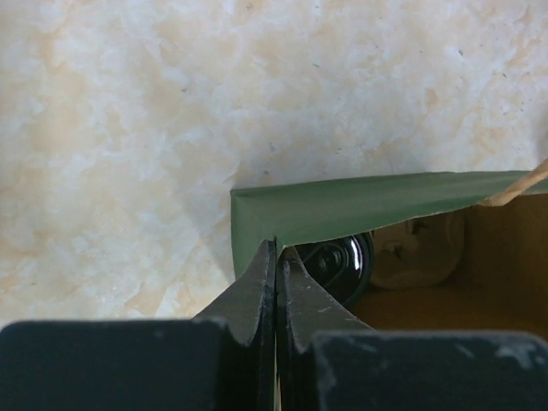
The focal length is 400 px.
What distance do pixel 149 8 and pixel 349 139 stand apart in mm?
225

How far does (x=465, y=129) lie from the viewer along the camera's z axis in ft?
1.377

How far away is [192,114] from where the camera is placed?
0.376 meters

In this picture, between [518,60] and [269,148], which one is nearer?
[269,148]

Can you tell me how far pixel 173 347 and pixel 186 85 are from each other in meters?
0.370

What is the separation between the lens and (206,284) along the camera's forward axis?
390 millimetres

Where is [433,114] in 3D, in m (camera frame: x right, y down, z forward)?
(0.167, -0.095, 0.413)

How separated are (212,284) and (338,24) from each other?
0.285 meters

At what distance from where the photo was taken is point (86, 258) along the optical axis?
0.371m

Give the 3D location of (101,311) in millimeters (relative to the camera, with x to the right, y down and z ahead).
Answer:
(-163, 100, 376)

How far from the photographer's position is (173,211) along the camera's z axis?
38.0 centimetres

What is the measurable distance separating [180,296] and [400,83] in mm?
307

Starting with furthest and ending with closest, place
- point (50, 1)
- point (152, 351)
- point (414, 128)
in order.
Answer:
1. point (414, 128)
2. point (50, 1)
3. point (152, 351)

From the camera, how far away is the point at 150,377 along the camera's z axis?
3.1cm

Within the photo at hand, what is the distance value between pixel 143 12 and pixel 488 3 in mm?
352

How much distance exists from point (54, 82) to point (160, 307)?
0.227m

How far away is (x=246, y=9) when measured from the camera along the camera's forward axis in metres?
0.376

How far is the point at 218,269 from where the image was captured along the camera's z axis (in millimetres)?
391

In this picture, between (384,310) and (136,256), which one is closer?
(384,310)

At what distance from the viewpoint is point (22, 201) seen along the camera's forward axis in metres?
0.359

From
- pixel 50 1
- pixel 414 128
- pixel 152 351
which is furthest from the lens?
pixel 414 128

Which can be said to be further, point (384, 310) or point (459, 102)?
point (459, 102)

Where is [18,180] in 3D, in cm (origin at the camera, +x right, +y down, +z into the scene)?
(-23.0, -2.2, 35.6)
